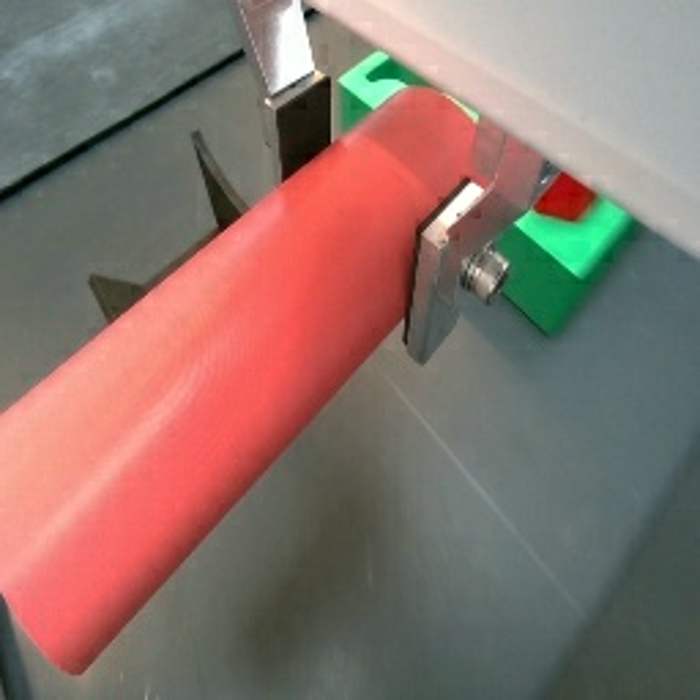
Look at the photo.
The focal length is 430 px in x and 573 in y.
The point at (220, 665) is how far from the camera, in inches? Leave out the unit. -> 9
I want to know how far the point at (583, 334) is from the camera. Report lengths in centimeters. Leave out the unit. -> 30
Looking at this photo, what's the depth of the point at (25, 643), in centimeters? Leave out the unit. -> 24
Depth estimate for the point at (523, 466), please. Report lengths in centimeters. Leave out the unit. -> 26
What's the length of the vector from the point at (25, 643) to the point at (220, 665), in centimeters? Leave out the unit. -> 11
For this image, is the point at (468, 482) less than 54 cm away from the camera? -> Yes
